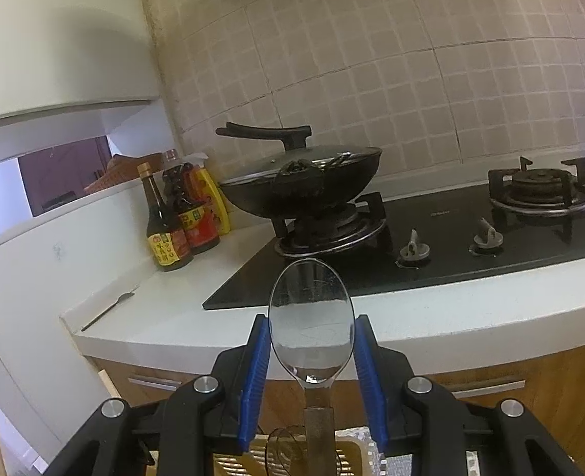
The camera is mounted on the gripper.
**Depth of the spot at (x=479, y=319) from the viewer?**
In camera coordinates, the spot at (x=479, y=319) has a depth of 23.9 centimetres.

**Who's closer to the camera, the spot at (x=517, y=358) or the spot at (x=75, y=418)?**
Of the spot at (x=517, y=358) and the spot at (x=75, y=418), the one in front from the camera's view is the spot at (x=517, y=358).

**What's the depth to the spot at (x=337, y=236)?**
The spot at (x=337, y=236) is at a depth of 53.2 centimetres.

**Compute the depth of the spot at (x=395, y=110) in camera coordinates.**
The camera sees the spot at (x=395, y=110) at a depth of 71.6 centimetres.

